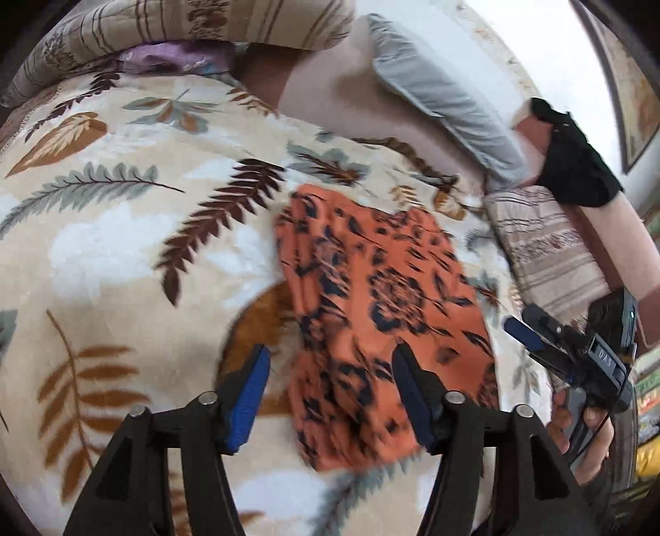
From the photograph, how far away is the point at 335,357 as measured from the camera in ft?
0.482

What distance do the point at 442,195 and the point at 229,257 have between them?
521mm

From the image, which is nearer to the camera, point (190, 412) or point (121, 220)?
point (190, 412)

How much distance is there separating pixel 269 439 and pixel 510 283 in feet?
2.078

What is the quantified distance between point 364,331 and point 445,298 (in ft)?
0.437

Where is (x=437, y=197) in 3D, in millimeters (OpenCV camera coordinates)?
(249, -198, 522)

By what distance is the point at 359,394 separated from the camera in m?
0.136

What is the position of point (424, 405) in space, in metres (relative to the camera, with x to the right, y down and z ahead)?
(0.032, 0.041, 0.074)

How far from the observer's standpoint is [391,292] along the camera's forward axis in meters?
0.211

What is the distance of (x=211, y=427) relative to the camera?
6.2cm

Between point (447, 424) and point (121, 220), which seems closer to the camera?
point (447, 424)

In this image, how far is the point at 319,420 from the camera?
14.9cm

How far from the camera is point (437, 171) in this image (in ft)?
1.750

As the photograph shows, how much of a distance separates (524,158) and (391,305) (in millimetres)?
725

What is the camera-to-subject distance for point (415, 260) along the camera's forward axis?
0.265 m

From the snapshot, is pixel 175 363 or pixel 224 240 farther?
pixel 224 240

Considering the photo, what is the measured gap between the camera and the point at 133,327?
136 millimetres

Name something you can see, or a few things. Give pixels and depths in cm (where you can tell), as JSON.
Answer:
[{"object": "black garment", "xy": [578, 164]}, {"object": "leaf-patterned blanket", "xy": [123, 230], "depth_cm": 16.1}, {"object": "grey pillow", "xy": [446, 107], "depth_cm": 39.8}, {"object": "purple cloth", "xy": [173, 57]}, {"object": "striped cushion", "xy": [548, 256]}]
